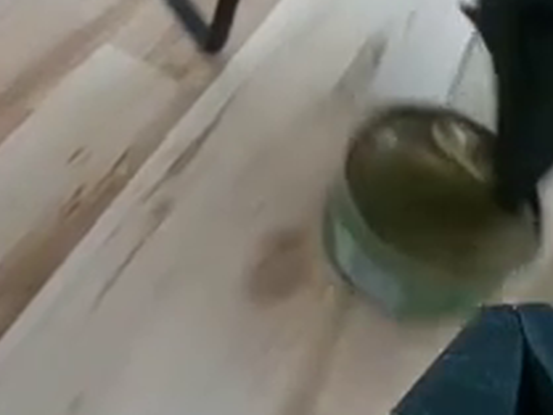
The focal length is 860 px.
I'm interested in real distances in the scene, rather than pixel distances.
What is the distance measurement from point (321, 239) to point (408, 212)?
0.042 metres

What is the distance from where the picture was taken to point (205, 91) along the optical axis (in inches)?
14.63

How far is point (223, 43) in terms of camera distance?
386 mm

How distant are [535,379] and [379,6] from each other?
0.373 m

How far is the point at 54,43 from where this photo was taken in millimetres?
366

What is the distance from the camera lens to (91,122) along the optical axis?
1.142ft

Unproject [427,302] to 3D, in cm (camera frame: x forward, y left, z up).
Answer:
(32.6, -5.8, -3.7)

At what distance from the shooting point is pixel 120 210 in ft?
1.080

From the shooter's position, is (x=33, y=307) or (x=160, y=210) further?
(x=160, y=210)

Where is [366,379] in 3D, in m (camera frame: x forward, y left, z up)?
(0.314, -0.033, -0.063)

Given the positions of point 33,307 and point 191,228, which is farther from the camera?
point 191,228

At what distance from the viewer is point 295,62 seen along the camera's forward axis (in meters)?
0.396

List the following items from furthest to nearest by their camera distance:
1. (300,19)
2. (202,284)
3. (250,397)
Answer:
(300,19) > (202,284) > (250,397)

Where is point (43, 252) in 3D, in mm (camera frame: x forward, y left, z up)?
(313, 77, -15)

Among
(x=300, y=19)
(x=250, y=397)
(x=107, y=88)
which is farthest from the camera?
(x=300, y=19)

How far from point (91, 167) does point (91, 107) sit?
0.096 feet

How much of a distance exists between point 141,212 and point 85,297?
0.132 feet

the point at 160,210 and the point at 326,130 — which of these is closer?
the point at 160,210

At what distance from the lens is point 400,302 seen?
12.93 inches

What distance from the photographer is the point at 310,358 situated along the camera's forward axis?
31.3 centimetres

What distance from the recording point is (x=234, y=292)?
322 mm

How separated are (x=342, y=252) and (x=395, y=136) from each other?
0.050 meters
